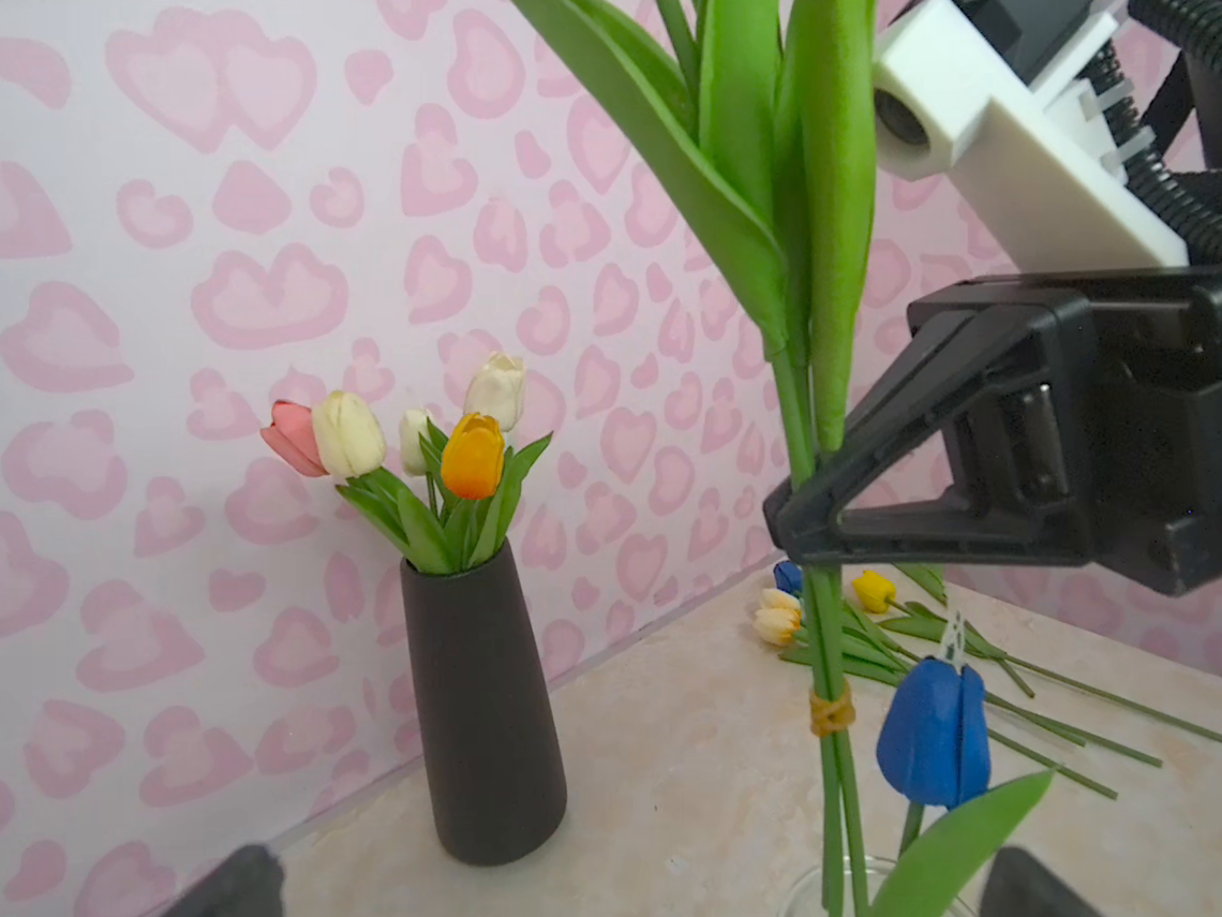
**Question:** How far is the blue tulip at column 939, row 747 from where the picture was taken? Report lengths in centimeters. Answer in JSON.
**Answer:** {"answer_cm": 22.0}

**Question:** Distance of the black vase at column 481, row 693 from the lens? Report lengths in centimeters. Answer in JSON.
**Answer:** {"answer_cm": 46.4}

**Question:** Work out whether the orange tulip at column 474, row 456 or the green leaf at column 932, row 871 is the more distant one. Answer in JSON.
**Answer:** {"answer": "orange tulip"}

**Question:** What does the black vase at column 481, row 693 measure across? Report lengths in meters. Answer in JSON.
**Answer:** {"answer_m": 0.085}

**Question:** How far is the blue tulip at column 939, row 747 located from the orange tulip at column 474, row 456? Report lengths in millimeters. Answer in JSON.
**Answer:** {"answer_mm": 244}

